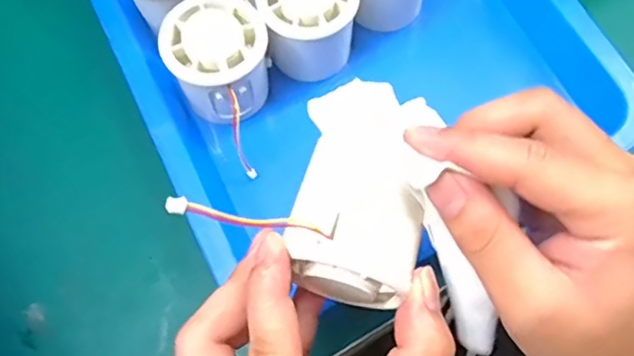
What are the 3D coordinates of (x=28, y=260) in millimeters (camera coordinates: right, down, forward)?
(-162, 47, 337)

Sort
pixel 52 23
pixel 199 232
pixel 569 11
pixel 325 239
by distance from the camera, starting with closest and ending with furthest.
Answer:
pixel 325 239
pixel 199 232
pixel 569 11
pixel 52 23

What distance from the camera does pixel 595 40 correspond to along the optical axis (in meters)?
0.344

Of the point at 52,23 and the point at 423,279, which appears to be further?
the point at 52,23

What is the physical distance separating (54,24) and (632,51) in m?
0.382

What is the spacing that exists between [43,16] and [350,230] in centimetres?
29.3

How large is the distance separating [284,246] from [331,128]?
1.96 inches

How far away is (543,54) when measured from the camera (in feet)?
1.204

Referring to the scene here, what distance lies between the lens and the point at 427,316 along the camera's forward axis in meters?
0.208

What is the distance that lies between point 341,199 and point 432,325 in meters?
0.055

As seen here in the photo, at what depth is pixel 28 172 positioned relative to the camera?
0.356 metres

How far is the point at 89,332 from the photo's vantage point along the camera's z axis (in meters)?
0.330

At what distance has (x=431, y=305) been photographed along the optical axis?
0.210m

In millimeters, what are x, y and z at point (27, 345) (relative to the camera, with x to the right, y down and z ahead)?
(-156, 91, 323)

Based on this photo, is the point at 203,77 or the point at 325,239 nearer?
the point at 325,239

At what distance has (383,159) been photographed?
8.41 inches

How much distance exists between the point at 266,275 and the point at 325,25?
0.575 ft

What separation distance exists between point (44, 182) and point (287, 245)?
0.684ft

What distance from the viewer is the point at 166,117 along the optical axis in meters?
0.335

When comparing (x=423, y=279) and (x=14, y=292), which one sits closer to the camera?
(x=423, y=279)

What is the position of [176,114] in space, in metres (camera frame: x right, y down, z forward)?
(-0.080, -0.036, 0.341)

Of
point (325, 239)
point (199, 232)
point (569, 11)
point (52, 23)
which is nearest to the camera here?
point (325, 239)

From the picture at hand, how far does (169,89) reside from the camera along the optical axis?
34.7 centimetres
